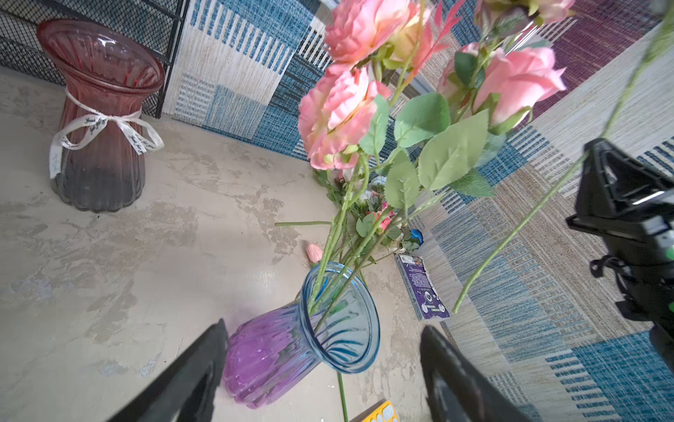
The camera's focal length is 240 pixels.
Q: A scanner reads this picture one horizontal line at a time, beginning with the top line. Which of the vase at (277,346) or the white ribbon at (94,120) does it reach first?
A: The white ribbon
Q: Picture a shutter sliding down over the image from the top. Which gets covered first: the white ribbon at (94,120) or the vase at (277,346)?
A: The white ribbon
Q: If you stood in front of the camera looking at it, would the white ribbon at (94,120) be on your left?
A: No
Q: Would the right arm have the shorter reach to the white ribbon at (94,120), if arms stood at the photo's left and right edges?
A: No
